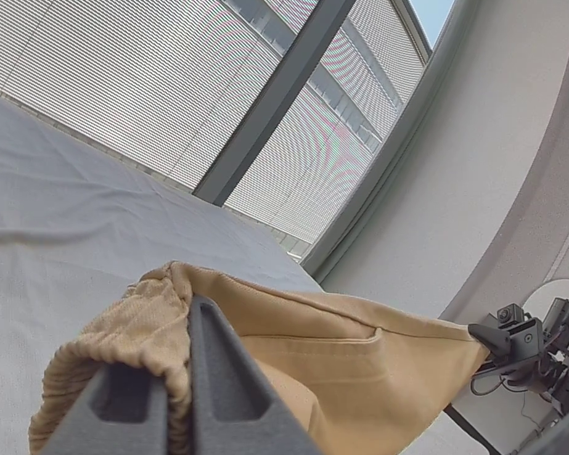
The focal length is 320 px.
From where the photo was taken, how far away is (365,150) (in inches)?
84.32

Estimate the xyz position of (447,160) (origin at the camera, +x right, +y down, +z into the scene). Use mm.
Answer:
(1075, -369, 2062)

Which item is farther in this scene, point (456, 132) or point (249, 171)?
point (456, 132)

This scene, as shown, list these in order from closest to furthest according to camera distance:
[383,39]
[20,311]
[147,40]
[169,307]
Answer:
[169,307] < [20,311] < [147,40] < [383,39]

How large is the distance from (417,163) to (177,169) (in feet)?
5.160

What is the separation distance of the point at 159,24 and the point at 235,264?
3.016 ft

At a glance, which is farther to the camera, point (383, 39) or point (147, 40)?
point (383, 39)

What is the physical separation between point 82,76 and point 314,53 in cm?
106.6

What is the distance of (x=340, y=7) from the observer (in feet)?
4.455

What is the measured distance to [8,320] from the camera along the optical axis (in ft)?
0.922

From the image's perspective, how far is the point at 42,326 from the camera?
31.7 centimetres

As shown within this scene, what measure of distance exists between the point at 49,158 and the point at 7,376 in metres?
0.620

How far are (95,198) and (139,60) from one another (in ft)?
2.142

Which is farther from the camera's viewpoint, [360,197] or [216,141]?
[360,197]

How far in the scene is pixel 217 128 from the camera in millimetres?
1442

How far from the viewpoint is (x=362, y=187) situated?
2.129 m

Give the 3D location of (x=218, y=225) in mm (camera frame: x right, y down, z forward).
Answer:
(-250, -2, 1243)

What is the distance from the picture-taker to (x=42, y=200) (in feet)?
1.633

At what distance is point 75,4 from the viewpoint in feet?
2.353

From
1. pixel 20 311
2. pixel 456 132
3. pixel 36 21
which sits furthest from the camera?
pixel 456 132

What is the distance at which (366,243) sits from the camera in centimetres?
221.5

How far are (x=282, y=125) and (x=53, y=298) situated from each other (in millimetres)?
1382

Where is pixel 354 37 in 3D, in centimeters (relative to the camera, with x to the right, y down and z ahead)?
(44.6, -99.4, 159.7)
